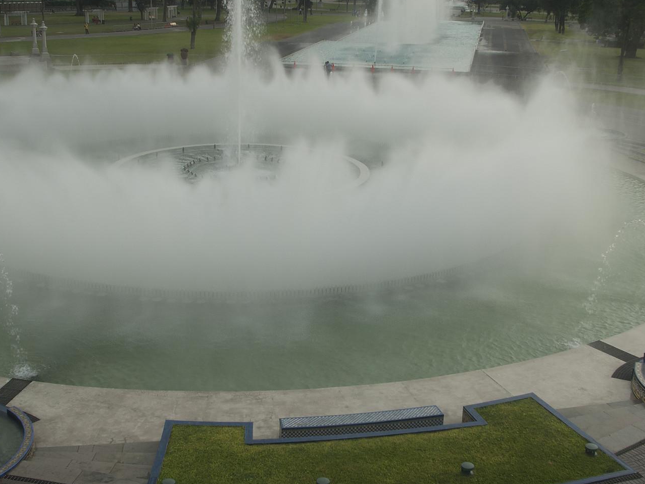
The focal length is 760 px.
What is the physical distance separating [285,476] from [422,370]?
473 centimetres

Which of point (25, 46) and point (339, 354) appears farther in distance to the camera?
point (25, 46)

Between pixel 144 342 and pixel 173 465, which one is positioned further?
pixel 144 342

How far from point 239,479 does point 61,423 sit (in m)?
3.39

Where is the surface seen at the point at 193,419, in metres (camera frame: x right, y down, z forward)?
(-2.09, 2.86, 12.20)

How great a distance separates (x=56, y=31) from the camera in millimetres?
76709

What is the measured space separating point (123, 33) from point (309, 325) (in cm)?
6767

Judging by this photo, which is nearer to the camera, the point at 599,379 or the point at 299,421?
the point at 299,421

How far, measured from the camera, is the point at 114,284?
17213 mm

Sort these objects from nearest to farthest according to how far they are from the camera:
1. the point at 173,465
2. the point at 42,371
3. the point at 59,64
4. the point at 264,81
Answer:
the point at 173,465, the point at 42,371, the point at 264,81, the point at 59,64

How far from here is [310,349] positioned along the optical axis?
14946mm

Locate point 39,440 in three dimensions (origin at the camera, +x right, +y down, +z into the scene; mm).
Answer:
(-4295, 3001, 11414)

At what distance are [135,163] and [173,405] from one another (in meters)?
14.6

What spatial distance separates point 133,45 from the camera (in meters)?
65.2

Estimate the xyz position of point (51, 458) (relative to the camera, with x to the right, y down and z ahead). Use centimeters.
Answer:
(-389, 311, 1083)

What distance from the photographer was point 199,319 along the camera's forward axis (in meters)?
16.0

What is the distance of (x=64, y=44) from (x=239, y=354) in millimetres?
56970

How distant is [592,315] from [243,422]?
29.7 ft

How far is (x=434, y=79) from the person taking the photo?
4829 centimetres

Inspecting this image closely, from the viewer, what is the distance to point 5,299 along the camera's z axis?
16657mm

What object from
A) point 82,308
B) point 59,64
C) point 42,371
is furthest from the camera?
point 59,64

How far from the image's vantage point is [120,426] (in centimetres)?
1187

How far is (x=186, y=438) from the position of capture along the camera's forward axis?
37.0ft
